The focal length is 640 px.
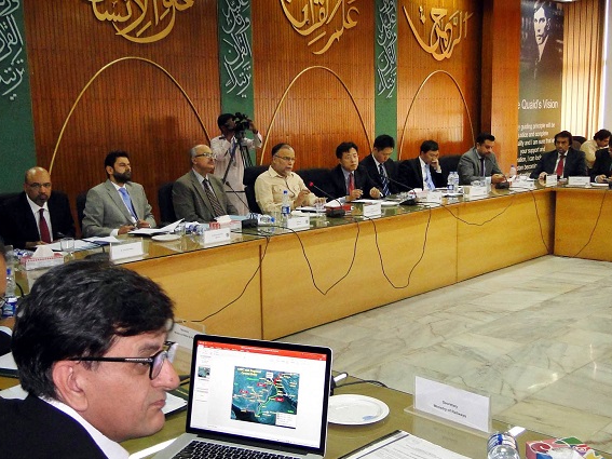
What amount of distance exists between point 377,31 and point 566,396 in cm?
555

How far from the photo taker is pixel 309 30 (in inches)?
273

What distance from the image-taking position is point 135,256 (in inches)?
129

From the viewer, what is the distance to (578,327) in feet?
13.8

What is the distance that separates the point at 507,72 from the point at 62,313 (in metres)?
9.31

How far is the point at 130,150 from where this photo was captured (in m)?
5.57

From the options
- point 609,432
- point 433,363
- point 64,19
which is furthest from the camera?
point 64,19

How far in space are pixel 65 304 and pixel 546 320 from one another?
3.95 m

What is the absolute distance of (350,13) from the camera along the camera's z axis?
736cm

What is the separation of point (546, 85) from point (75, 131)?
25.6ft

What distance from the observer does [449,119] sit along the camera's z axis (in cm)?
891

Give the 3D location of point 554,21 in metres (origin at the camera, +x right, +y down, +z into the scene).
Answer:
(3.88, -3.27, 10.33)

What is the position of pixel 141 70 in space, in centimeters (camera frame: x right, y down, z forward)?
(-144, -139, 556)

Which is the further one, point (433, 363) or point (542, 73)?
point (542, 73)

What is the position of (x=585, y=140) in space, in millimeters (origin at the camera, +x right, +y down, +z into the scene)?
(4138, -1313, 9796)

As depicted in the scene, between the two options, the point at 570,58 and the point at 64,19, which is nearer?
the point at 64,19

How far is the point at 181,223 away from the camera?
412 centimetres

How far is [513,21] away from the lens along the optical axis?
9369 mm

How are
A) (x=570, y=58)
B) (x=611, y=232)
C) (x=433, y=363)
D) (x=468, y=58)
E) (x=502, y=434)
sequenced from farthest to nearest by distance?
(x=570, y=58), (x=468, y=58), (x=611, y=232), (x=433, y=363), (x=502, y=434)

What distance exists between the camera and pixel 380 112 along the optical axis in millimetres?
7872

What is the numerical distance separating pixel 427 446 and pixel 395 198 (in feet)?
13.4

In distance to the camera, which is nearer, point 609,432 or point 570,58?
point 609,432

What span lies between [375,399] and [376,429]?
143 millimetres
